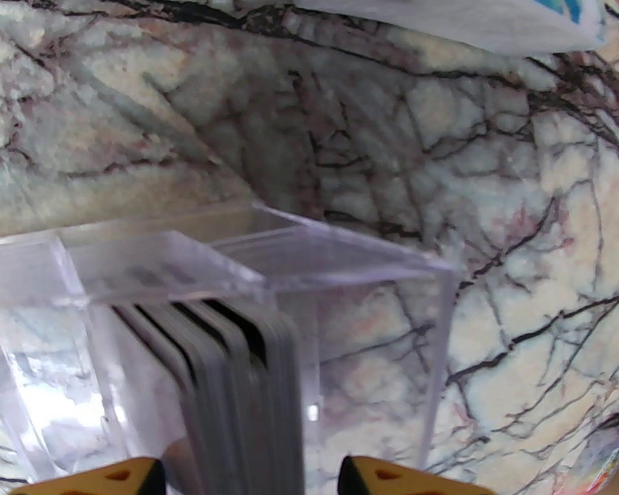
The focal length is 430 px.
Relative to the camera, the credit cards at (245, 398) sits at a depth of 0.066 metres.
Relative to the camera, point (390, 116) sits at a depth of 0.131 metres.
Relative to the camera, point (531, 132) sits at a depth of 0.153 metres.
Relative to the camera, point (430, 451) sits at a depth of 0.185 metres.
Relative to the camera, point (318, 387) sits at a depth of 0.150 metres.
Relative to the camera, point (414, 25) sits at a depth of 0.118 metres.
